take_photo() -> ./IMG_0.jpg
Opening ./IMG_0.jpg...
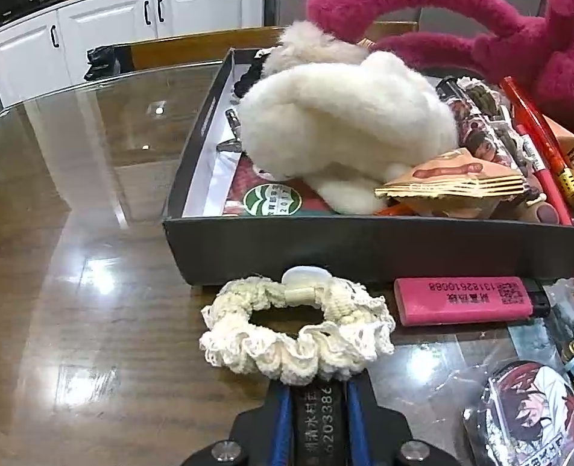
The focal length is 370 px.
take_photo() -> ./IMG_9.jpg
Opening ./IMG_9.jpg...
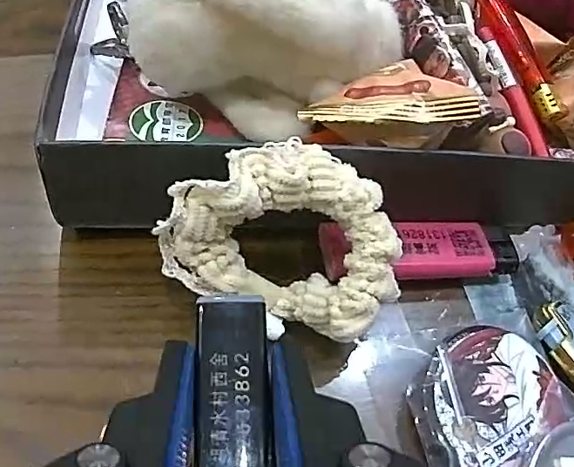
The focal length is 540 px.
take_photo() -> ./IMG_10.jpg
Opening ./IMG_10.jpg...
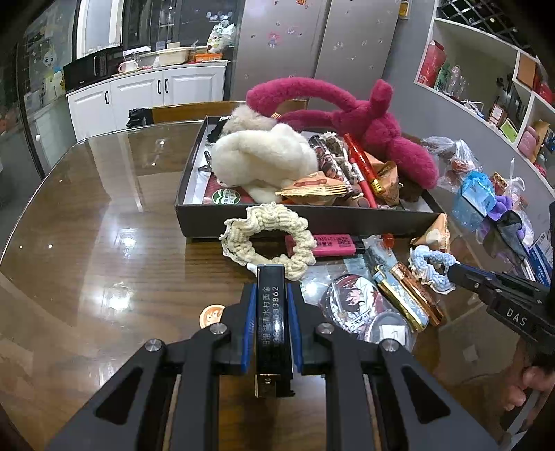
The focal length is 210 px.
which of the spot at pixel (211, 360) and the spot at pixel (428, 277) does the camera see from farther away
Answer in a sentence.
Out of the spot at pixel (211, 360) and the spot at pixel (428, 277), the one further from the camera is the spot at pixel (428, 277).
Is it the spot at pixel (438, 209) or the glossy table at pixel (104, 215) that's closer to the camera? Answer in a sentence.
Looking at the spot at pixel (438, 209) and the glossy table at pixel (104, 215), the camera sits closer to the glossy table at pixel (104, 215).
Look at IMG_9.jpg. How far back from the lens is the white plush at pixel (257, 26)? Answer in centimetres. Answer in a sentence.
The scene depth at the white plush at pixel (257, 26) is 16.6cm.
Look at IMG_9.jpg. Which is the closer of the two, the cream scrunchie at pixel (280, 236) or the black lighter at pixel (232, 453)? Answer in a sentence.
Checking the cream scrunchie at pixel (280, 236) against the black lighter at pixel (232, 453), the one with less depth is the black lighter.
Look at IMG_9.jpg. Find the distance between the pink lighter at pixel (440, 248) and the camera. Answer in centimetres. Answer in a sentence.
The camera sees the pink lighter at pixel (440, 248) at a depth of 19.0cm.
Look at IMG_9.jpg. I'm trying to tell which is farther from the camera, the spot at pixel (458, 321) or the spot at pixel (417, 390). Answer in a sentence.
Comparing the spot at pixel (458, 321) with the spot at pixel (417, 390), the object at greater depth is the spot at pixel (458, 321).
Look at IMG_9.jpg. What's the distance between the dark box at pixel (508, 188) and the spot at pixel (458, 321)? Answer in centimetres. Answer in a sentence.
As the crow flies, the dark box at pixel (508, 188) to the spot at pixel (458, 321) is 5.3cm.
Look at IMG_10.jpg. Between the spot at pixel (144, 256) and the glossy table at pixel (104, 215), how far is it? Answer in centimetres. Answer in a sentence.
In the real scene, the glossy table at pixel (104, 215) and the spot at pixel (144, 256) are separated by 8.8cm, point to point.
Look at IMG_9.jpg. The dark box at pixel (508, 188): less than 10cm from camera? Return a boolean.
false
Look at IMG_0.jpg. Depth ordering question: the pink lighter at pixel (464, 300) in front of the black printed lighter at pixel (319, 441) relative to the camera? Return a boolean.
false
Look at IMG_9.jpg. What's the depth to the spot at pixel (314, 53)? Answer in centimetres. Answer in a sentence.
The depth of the spot at pixel (314, 53) is 17.2cm.
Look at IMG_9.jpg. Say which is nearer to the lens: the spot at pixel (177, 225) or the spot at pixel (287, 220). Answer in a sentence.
Between the spot at pixel (287, 220) and the spot at pixel (177, 225), the nearer to the camera turns out to be the spot at pixel (177, 225).
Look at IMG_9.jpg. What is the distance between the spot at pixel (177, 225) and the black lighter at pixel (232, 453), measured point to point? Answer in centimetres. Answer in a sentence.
The straight-line distance between the spot at pixel (177, 225) and the black lighter at pixel (232, 453) is 6.7cm.
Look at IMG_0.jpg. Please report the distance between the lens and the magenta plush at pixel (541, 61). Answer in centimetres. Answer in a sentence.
Measured from the camera, the magenta plush at pixel (541, 61) is 18.3cm away.
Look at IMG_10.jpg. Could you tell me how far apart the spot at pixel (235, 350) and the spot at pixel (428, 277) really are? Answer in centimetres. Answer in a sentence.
The real-world distance between the spot at pixel (235, 350) and the spot at pixel (428, 277) is approximately 19.6cm.
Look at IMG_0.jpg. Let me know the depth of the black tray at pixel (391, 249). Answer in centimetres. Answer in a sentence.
The black tray at pixel (391, 249) is at a depth of 14.2cm.
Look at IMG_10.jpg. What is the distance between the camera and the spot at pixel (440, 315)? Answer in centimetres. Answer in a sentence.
The spot at pixel (440, 315) is at a depth of 15.1cm.
